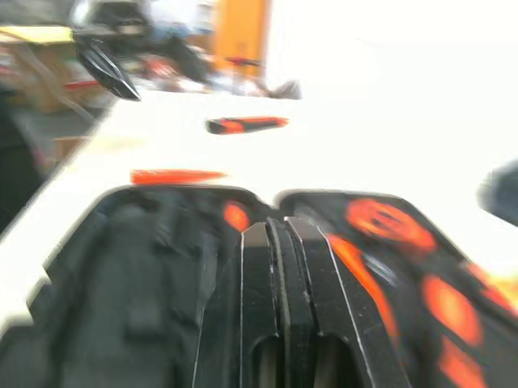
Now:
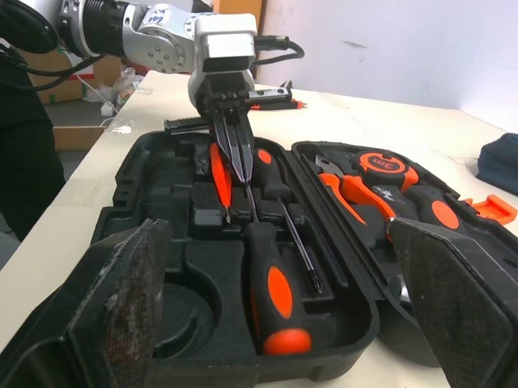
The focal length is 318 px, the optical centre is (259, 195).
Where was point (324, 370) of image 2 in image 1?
out of view
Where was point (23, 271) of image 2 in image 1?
out of view
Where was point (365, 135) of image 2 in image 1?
[371, 165]
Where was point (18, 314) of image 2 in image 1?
out of view
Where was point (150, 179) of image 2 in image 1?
[100, 254]
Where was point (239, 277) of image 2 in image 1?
out of view
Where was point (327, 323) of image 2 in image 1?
out of view
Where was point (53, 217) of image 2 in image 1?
out of view
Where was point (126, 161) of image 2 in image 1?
[66, 240]
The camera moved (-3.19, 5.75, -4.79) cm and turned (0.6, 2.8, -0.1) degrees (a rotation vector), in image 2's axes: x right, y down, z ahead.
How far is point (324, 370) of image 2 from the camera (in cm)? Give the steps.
Same point in image 1: out of view, so can't triangulate
Depth by eye ~ 14.0 cm
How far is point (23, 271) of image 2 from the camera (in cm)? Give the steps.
Same point in image 1: out of view, so can't triangulate
Depth by eye ~ 18.0 cm
